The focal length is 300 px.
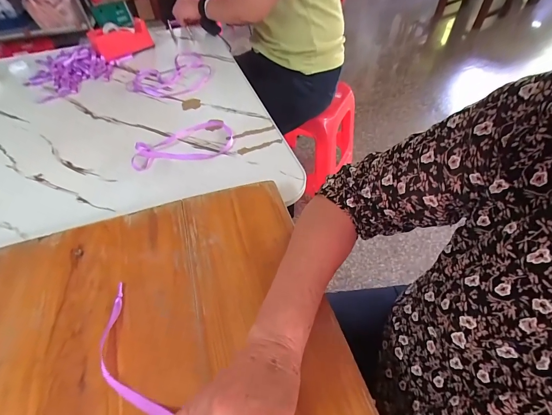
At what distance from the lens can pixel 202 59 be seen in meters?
0.827

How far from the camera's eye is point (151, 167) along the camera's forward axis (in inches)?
21.18

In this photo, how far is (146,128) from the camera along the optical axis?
2.046 feet

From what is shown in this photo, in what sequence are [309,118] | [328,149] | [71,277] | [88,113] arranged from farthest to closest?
[328,149] > [309,118] > [88,113] > [71,277]

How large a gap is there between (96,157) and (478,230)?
61.7 centimetres

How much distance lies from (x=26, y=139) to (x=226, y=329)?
0.620 metres

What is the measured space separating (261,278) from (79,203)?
0.358 metres

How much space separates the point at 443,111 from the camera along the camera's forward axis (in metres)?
1.879

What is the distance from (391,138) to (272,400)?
1.671m

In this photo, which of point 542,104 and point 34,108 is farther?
point 34,108

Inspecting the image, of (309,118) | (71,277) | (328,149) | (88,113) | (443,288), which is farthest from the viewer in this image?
(328,149)

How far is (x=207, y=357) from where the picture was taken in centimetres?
30.5

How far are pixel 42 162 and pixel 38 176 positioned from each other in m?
0.038

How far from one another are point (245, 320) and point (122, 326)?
0.442 feet

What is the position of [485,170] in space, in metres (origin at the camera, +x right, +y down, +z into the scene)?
(0.169, -0.030, 0.238)

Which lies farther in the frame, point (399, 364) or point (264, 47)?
point (264, 47)

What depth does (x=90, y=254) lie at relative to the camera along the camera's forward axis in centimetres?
38.5

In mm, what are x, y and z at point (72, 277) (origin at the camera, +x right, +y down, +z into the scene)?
(-252, 87, 367)

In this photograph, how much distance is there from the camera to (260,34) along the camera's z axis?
92.7 centimetres

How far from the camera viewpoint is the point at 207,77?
0.739 m

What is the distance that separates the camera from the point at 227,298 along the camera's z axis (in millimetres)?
344

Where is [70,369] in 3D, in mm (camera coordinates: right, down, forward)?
(-208, 163, 299)

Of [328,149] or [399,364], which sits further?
[328,149]
